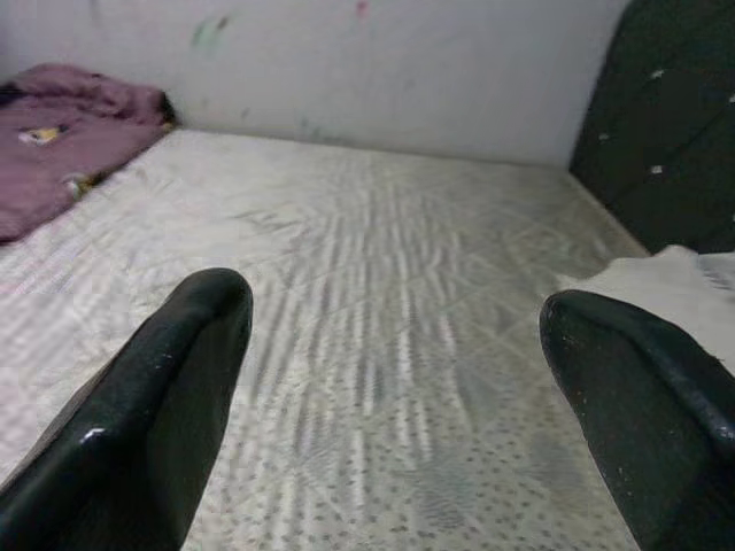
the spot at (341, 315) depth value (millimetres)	750
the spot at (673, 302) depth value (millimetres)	631
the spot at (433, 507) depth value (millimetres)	493
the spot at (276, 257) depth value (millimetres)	875
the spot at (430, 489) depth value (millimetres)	511
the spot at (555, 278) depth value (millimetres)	923
